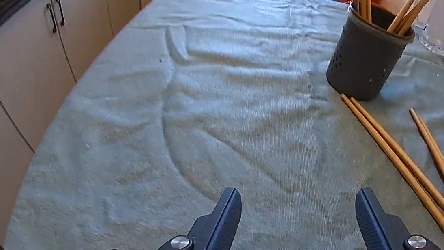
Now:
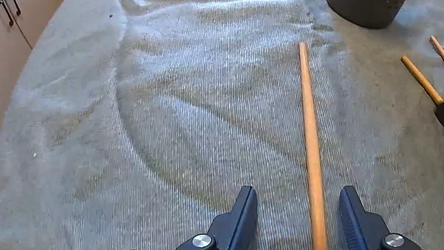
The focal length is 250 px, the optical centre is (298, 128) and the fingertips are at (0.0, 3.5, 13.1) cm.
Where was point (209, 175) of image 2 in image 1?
[221, 185]
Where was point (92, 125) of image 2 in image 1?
[141, 137]
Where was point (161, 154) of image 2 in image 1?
[191, 166]
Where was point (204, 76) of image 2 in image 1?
[227, 121]
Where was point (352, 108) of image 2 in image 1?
[329, 157]
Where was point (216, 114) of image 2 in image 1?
[233, 148]
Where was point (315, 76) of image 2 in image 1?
[306, 133]
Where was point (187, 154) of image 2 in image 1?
[209, 169]
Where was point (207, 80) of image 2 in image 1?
[229, 124]
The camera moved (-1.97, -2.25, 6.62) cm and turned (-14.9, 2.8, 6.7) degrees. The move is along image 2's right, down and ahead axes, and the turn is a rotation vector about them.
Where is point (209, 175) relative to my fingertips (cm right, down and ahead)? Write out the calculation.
Same point in image 1: (221, 185)
Lens distortion: small
Without the rotation = (221, 185) rotated by (14.9, -2.8, -6.7) degrees = (213, 129)
Parallax in y = 129 - 175 = -46 px
Pixels from centre = 129 - 128 = 1 px
Depth = (focal length * move down - pixels from centre * move ahead) / parallax = (250 * (-2.25) - 1 * 6.62) / (-46) = (-562.5 - 6.62) / (-46) = -569.12 / (-46) = 12.4 cm
Right of the camera ~ -4.7 cm
Down from the camera ~ 2.5 cm
From the fingertips = (right, down, depth) - fingertips = (-4.7, 2.5, 12.4) - (0.0, 3.5, 13.1) = (-4.7, -1.0, -0.7) cm
Between the fingers? maybe
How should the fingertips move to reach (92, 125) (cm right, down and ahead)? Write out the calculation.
Same point in image 1: (141, 137)
Lens distortion: too large to triangulate
Depth ~ 12.5 cm
Right of the camera ~ -13.8 cm
Down from the camera ~ -0.2 cm
From the fingertips = (right, down, depth) - fingertips = (-13.8, -0.2, 12.5) - (0.0, 3.5, 13.1) = (-13.8, -3.7, -0.6) cm
Between the fingers? no
